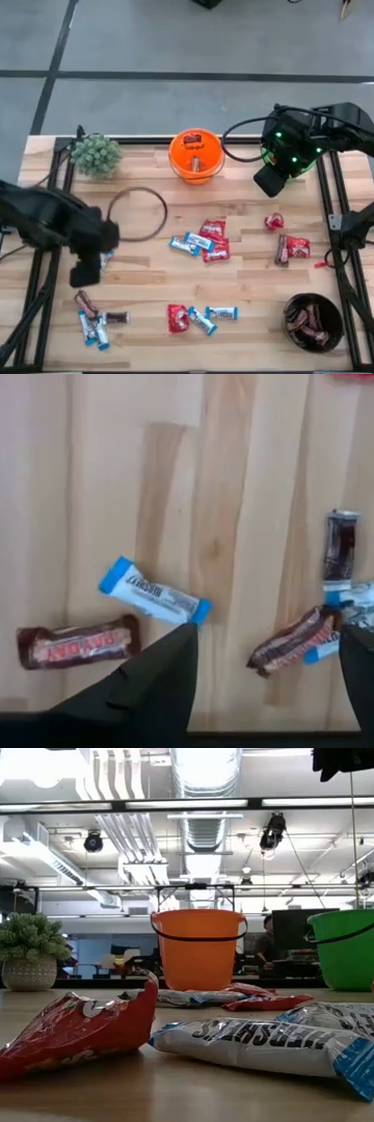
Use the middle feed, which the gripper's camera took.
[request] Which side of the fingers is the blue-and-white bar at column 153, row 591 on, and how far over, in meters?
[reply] left: 0.080 m
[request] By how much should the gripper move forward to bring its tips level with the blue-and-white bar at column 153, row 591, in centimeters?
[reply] 17.6 cm
